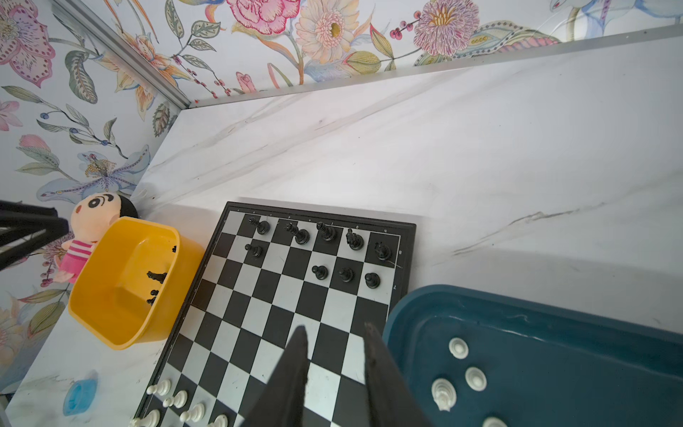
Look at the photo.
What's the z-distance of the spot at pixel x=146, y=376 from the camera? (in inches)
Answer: 14.1 inches
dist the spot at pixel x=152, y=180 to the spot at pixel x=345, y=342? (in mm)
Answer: 613 millimetres
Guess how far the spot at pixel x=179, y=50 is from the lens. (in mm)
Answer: 573 millimetres
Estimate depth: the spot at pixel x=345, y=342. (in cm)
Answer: 25.0 centimetres
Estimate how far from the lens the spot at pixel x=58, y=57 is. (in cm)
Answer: 52.1 centimetres
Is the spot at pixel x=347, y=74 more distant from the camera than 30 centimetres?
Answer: yes
